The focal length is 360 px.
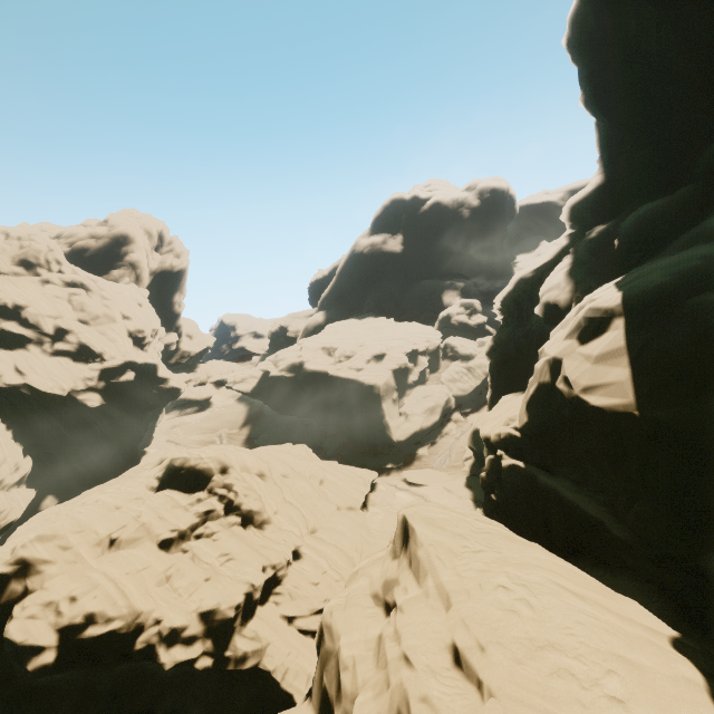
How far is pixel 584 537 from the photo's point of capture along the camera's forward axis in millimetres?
15523

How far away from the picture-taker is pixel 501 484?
19562mm

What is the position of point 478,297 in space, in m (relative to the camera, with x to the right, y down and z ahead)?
(25.34, -12.50, 74.75)

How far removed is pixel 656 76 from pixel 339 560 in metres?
32.9

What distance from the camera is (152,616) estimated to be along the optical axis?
1536 cm

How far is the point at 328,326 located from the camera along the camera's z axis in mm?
67500

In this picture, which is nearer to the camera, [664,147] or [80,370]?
[664,147]

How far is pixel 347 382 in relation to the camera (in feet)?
165

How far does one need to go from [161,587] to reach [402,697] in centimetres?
1339

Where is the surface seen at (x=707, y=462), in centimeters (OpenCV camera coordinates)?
(1020, 306, 1038)

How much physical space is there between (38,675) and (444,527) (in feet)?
52.0

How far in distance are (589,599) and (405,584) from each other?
480cm

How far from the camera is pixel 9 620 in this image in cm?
1388

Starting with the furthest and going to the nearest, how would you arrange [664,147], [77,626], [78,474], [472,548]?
[78,474] → [664,147] → [77,626] → [472,548]

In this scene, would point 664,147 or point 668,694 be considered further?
point 664,147

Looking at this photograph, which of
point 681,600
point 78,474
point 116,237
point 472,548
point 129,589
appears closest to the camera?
point 472,548

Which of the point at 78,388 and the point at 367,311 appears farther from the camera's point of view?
the point at 367,311

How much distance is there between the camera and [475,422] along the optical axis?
37.9 meters

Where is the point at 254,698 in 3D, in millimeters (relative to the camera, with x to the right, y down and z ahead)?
(-4481, 15011, 15672)

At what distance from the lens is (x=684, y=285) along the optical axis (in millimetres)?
13234

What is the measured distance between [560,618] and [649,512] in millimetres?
6075

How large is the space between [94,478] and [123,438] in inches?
218

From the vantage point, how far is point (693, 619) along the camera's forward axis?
11703 millimetres
